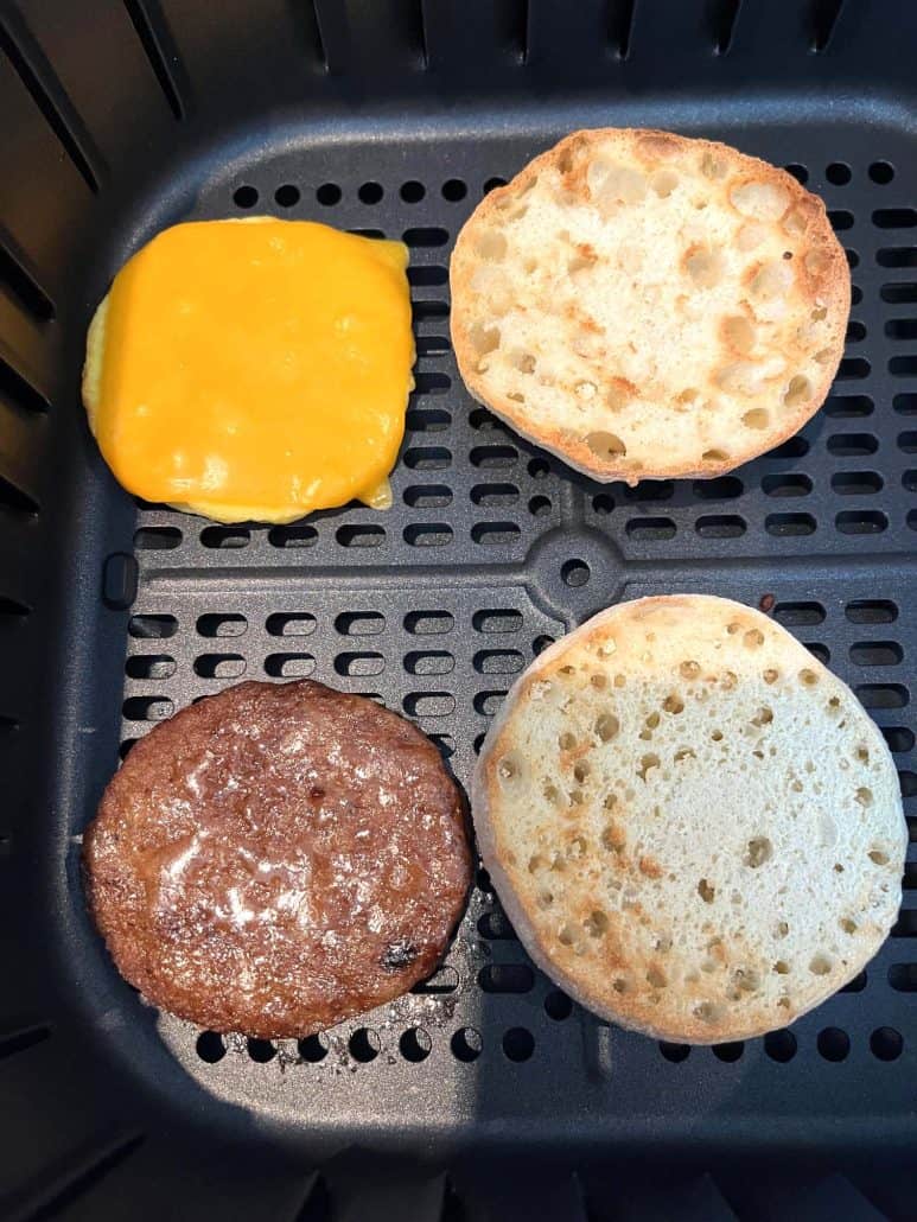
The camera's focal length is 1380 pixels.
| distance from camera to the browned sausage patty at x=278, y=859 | 10.9 in |
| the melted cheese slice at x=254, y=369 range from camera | 12.0 in |
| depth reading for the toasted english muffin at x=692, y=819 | 10.8 in |
